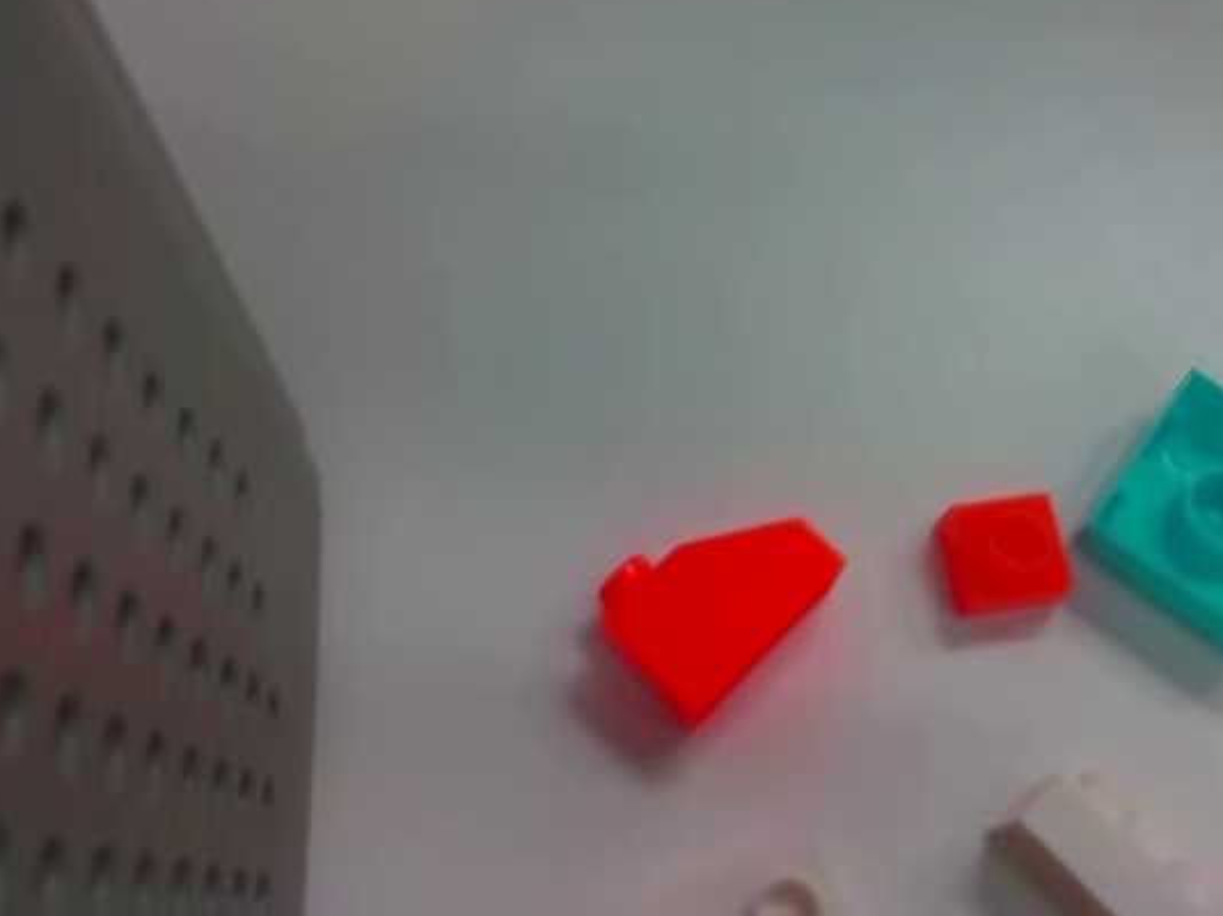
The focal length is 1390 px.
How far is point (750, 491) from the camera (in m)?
0.220
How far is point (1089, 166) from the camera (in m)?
0.245
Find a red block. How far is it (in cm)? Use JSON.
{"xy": [692, 621], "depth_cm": 19.8}
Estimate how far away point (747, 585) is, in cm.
20.1
